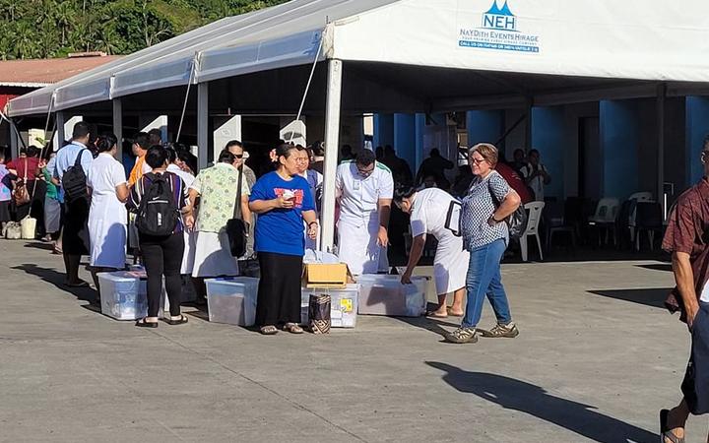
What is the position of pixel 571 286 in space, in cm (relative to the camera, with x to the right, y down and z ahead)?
(250, 75, 1376)

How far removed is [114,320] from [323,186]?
91.1 inches

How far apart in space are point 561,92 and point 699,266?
1329 centimetres

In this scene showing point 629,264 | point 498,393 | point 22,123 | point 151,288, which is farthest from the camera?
point 22,123

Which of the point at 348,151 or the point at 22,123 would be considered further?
the point at 22,123

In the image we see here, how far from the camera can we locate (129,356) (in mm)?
9023

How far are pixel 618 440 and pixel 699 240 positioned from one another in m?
1.39

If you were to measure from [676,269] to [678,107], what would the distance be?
1507 cm

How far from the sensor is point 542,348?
9.61 meters

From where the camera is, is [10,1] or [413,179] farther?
[10,1]

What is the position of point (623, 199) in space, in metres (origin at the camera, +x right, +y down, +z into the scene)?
(4.61, -0.38, 20.50)

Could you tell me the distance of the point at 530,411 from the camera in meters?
7.37

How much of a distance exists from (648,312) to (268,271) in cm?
401

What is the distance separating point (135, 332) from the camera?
33.8 feet

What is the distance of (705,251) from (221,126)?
11245 mm

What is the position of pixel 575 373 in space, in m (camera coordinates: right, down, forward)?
(1.59, 1.09, 8.59)

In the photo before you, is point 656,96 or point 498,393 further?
point 656,96

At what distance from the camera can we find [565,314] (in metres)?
11.6

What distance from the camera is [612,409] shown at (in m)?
7.44

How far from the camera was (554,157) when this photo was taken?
2323 cm

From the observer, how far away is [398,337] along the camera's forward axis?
10.2 metres

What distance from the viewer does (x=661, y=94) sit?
18.3m

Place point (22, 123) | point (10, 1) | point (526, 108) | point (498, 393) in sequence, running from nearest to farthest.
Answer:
point (498, 393) < point (526, 108) < point (22, 123) < point (10, 1)
